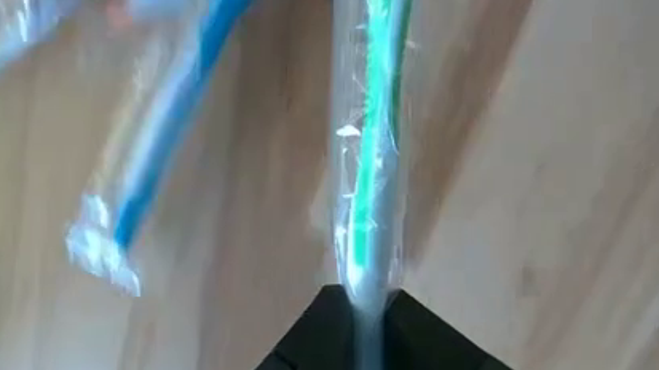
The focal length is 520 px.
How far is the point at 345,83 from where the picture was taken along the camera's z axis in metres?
0.17

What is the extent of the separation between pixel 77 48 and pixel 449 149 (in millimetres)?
131

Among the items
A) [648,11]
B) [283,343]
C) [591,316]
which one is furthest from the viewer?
[591,316]

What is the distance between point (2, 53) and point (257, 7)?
0.09 meters

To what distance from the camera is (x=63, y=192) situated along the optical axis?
7.56 inches

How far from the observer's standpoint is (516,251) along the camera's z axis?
18.2cm

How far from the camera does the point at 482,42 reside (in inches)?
6.61

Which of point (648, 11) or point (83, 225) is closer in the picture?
point (648, 11)

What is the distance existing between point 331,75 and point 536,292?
0.346ft

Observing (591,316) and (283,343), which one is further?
(591,316)

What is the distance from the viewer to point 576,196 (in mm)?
176

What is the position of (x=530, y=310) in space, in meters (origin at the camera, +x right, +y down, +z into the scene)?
(0.073, 0.046, 0.186)

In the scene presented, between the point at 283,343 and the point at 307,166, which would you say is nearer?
the point at 283,343

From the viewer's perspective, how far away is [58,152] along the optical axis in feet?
0.62

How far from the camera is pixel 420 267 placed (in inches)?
7.33

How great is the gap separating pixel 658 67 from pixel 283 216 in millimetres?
129

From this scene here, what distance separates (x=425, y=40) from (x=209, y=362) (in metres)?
0.15

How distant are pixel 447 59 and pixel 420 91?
0.042 ft

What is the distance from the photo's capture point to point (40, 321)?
8.11 inches

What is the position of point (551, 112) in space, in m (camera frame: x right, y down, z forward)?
(0.071, -0.023, 0.171)

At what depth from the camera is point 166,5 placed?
169 millimetres

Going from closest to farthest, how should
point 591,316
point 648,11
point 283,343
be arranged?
point 283,343
point 648,11
point 591,316

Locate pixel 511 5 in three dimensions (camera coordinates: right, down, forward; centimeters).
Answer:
(5.6, -5.5, 16.5)
